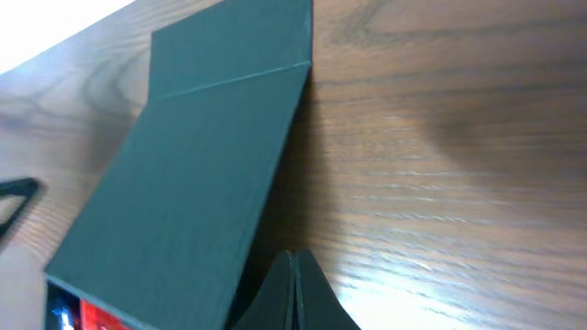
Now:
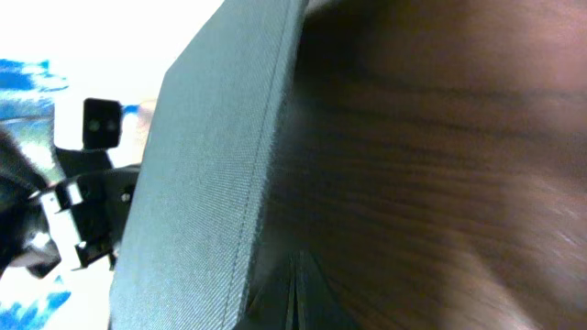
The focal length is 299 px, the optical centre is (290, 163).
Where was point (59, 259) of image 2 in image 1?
out of view
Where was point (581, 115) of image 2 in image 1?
[340, 94]
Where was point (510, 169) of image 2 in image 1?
[319, 121]
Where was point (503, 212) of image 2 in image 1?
[318, 141]
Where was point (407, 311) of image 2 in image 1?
[281, 205]
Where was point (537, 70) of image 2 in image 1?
[325, 74]
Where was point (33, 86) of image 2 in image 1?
out of view
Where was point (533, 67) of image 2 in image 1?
[324, 73]
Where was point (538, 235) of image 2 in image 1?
[330, 148]
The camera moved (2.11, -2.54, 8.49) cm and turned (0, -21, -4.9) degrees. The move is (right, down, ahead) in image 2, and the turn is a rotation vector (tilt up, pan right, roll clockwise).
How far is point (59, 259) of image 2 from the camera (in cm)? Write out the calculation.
Match in image 1: out of view, so can't triangulate
Depth by eye ≈ 25.2 cm
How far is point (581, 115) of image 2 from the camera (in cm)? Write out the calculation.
Match in image 1: (340, 94)
Lens distortion: small
Without the rotation = (340, 94) rotated by (0, 21, 4.9) degrees = (473, 94)
Disparity in x = 473 - 581 = -108 px
Pixels from centre = 473 - 290 = 183 px
Depth = (focal length · move right - pixels from centre · move ahead) / disparity = (299 · 2.11 - 183 · 8.49) / (-108) = (630.89 - 1553.67) / (-108) = -922.78 / (-108) = 8.5 cm
